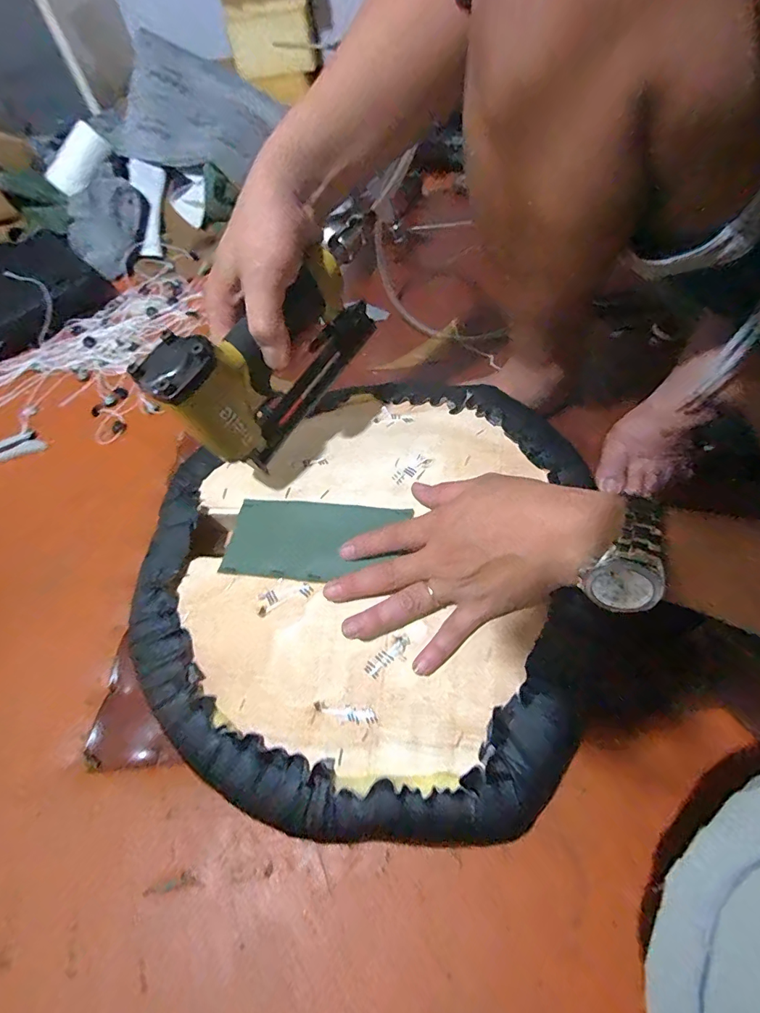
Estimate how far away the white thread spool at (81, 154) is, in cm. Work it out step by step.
Opposite edges: (96, 132), (57, 189)
True span ~ 13.5 cm
Span in pixels = sqrt((96 - 57)**2 + (189 - 132)**2) = 69 px
Focal length ~ 450 px
Depth = focal length * true span / span in pixels = 450 * 13.5 / 69 = 88.0 cm
